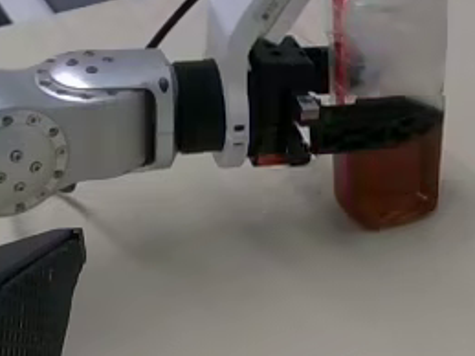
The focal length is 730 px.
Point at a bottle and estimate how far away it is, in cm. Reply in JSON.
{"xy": [391, 37], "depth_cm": 34.2}
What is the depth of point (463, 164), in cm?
44.4
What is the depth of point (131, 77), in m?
0.331
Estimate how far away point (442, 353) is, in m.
0.334
